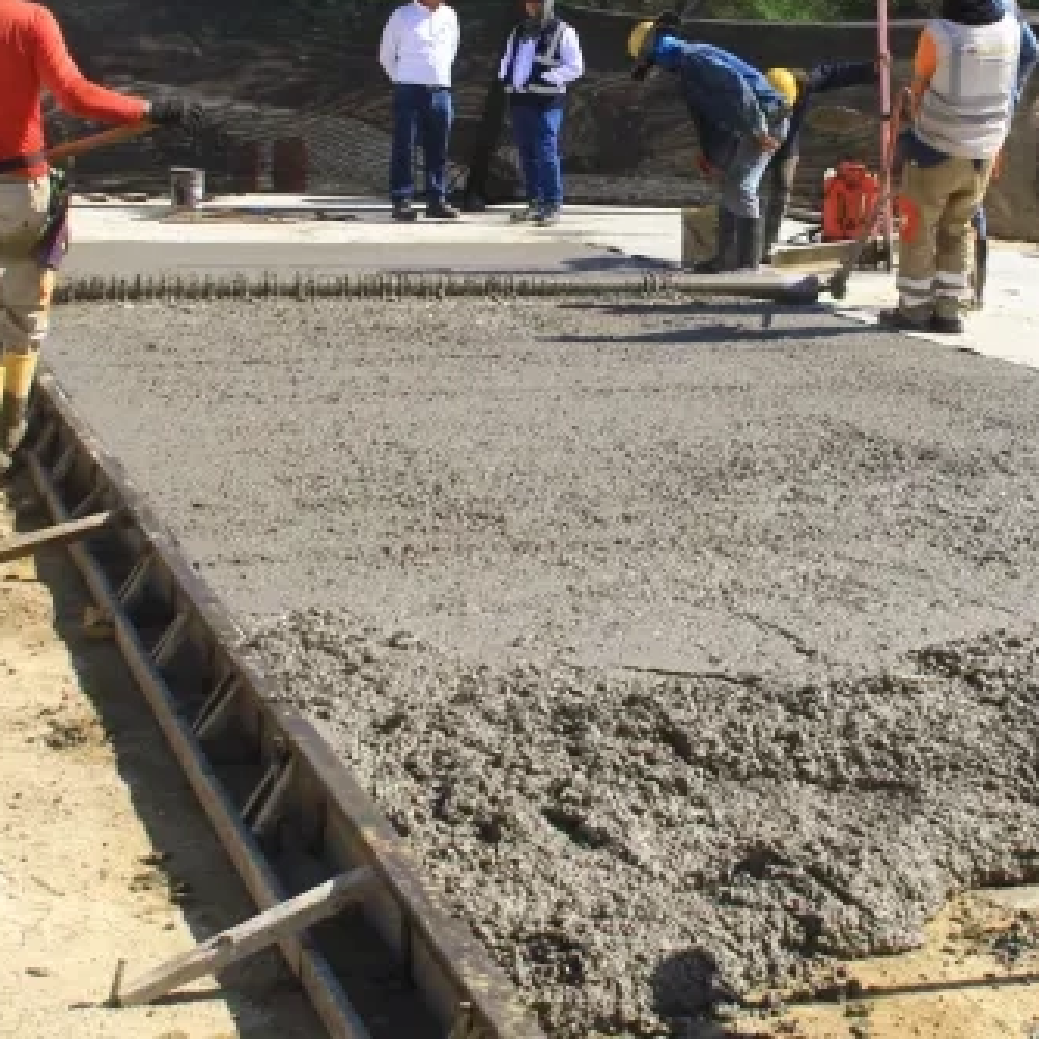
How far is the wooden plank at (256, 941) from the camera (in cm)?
322.9
